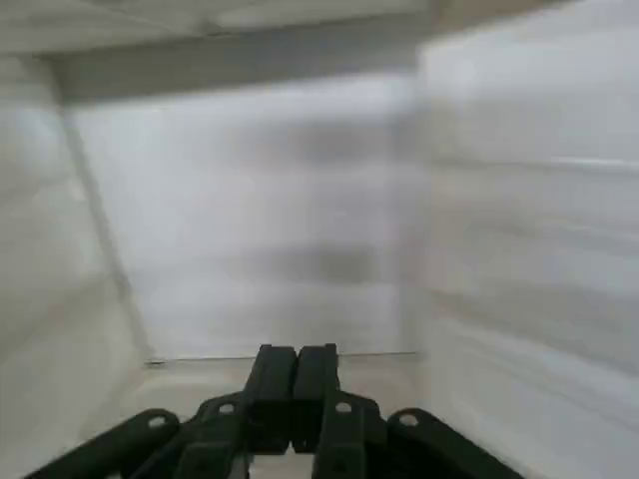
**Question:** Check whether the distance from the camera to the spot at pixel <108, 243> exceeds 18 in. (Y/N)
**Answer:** N

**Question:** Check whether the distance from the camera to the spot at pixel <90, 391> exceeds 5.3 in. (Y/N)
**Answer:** Y

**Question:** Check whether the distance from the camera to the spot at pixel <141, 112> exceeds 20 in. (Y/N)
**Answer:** N

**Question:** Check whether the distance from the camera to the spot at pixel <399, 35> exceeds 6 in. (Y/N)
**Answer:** Y

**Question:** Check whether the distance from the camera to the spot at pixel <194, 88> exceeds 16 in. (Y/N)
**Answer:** N

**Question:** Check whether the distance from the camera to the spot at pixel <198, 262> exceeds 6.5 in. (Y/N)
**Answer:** Y

